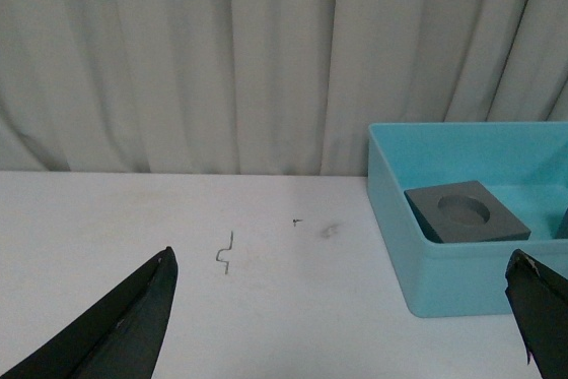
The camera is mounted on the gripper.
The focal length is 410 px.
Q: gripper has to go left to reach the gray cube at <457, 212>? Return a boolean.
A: False
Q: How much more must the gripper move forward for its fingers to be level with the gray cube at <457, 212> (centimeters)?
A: 26.6cm
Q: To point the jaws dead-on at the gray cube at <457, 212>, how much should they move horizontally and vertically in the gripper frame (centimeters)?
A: 16.1cm right; 18.3cm down
